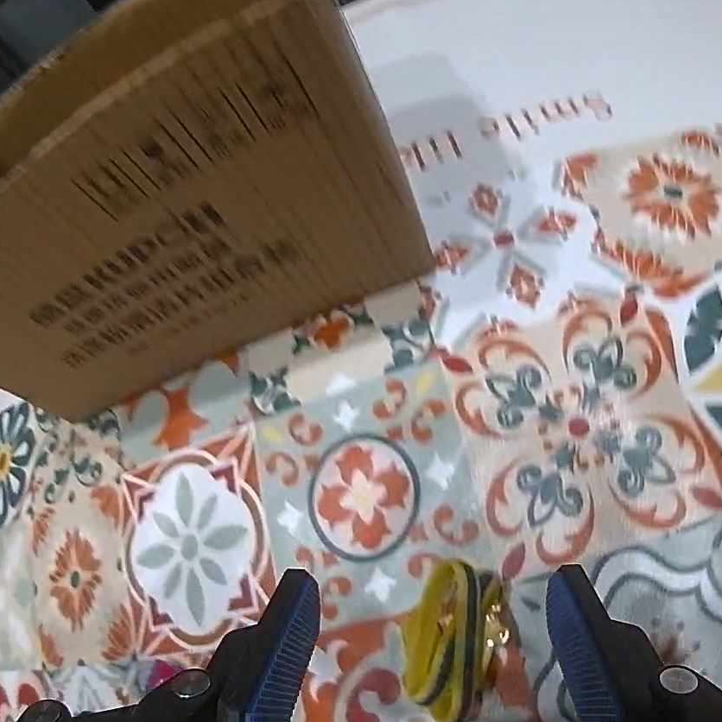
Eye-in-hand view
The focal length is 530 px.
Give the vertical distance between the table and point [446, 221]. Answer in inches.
It's 0.0 inches up.

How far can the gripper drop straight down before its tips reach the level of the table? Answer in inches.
The drop is 2.8 inches.

